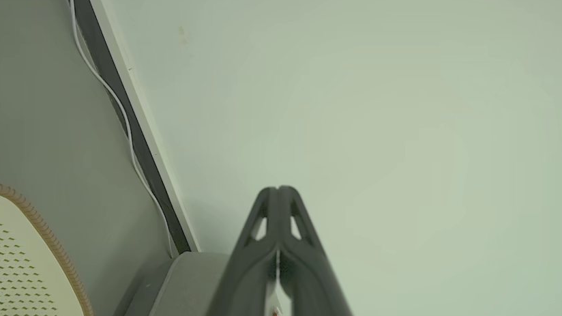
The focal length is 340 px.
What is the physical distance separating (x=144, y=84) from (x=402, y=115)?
512 mm

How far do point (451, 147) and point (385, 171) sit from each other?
12.7cm

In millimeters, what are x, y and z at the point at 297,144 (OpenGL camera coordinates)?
(35, 27, -696)

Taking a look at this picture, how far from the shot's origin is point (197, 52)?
24.89 inches

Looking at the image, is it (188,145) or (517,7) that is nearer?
(517,7)

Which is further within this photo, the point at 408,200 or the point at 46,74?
the point at 408,200

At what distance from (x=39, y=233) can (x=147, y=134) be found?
1.407 feet

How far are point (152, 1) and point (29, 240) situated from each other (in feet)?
1.431

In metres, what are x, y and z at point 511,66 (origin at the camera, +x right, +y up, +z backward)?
(0.358, 0.141, -0.537)

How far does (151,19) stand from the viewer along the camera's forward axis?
608 mm

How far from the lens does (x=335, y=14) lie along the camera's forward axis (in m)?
0.555

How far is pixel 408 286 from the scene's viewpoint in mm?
815

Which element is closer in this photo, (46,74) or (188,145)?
(46,74)

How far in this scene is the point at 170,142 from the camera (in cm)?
76.5

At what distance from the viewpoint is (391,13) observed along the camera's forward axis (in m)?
0.537

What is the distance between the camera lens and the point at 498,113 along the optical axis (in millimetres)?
580

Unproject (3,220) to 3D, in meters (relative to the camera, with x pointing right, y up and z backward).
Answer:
(-0.301, -0.067, -0.340)

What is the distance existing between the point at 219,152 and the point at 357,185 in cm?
30.9

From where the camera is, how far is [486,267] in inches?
28.85

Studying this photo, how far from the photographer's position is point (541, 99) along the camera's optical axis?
55.4 centimetres

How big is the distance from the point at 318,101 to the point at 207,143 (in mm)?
267
